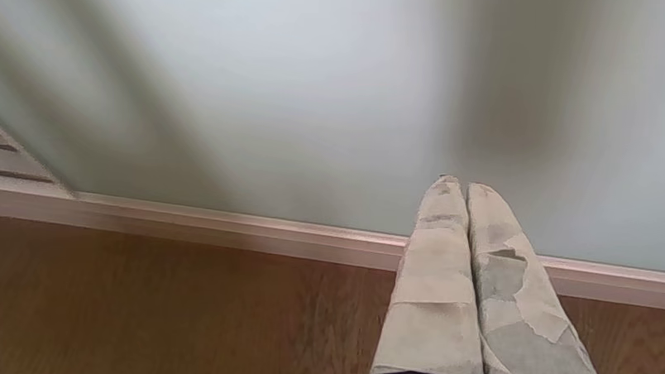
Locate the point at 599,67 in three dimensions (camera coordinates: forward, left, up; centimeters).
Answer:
(36.5, -19.1, 8.7)

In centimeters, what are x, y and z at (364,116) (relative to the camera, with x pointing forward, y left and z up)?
(48.7, -3.0, 6.4)

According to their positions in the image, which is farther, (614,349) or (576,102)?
(614,349)

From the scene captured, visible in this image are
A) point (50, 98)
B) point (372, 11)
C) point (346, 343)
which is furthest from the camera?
point (346, 343)

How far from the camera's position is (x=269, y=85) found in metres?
0.488

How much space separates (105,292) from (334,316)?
331 millimetres

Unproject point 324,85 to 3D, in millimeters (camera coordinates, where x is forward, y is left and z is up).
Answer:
(467, 5, 86)

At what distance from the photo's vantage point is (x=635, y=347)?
26.46 inches

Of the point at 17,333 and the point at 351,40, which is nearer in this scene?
the point at 351,40

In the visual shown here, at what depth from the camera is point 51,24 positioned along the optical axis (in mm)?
494

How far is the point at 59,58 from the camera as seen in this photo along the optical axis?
53.5 cm

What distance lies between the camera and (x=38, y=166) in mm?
760

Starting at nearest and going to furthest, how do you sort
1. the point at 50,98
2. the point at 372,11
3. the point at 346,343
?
the point at 372,11
the point at 50,98
the point at 346,343

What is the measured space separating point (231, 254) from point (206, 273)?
0.044 m

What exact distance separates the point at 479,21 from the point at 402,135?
0.509ft

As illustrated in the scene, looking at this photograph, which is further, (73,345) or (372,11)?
(73,345)

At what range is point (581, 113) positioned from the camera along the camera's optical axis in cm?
41.0

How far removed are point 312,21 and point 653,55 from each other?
24.3 cm

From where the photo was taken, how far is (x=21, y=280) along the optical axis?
32.74 inches

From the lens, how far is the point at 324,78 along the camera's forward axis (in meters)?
0.458

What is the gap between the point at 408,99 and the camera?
453mm

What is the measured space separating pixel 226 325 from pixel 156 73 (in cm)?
38.7

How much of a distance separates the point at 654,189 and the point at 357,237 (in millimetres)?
378
